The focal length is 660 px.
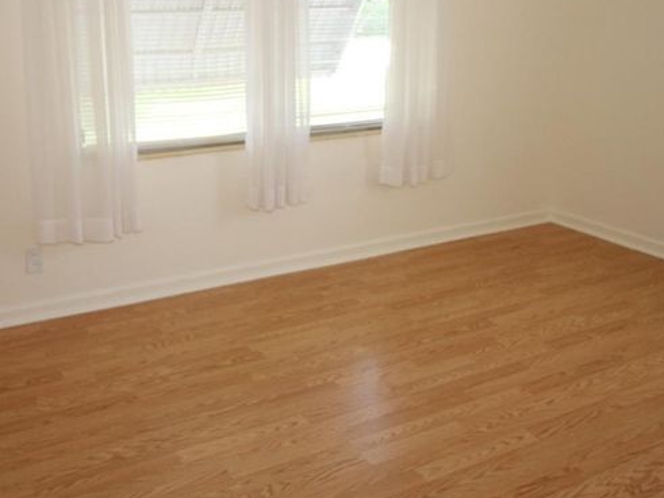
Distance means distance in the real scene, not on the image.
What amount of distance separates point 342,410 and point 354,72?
77.9 inches

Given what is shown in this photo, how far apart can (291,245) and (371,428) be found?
57.9 inches

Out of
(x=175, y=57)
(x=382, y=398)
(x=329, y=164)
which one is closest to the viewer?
(x=382, y=398)

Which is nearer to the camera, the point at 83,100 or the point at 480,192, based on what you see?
the point at 83,100

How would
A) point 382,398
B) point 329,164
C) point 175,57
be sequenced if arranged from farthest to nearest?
point 329,164 > point 175,57 > point 382,398

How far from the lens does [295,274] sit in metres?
3.65

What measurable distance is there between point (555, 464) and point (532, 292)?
1.36 metres

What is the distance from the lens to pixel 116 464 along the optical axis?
7.01 ft

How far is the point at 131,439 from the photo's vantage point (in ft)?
7.41

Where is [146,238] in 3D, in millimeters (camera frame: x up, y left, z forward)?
(55, 923, 3197)

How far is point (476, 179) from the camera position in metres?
4.25

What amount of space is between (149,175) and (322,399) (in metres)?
1.37

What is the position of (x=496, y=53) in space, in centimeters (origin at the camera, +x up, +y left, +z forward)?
(119, -98, 402)

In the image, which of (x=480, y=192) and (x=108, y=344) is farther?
(x=480, y=192)

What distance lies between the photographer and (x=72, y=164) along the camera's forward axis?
277cm

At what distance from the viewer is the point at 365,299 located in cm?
337

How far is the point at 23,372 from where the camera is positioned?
2.60 meters

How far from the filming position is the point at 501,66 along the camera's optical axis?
407cm

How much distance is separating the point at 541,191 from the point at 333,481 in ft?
9.93

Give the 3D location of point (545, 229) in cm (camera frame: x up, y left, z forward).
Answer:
(15, -136, 449)

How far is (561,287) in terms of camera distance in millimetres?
3571

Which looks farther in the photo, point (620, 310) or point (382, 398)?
point (620, 310)

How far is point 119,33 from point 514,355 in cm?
214
